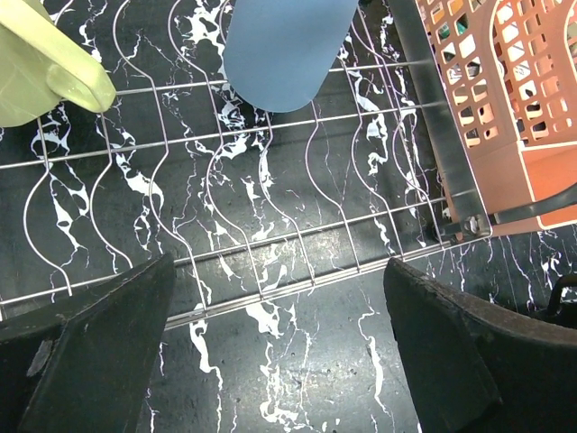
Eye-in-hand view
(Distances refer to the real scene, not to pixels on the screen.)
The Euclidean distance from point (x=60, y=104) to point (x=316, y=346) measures 284mm.
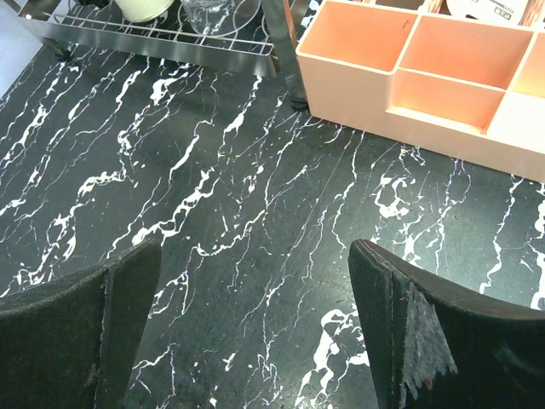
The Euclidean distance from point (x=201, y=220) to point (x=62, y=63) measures 360mm.
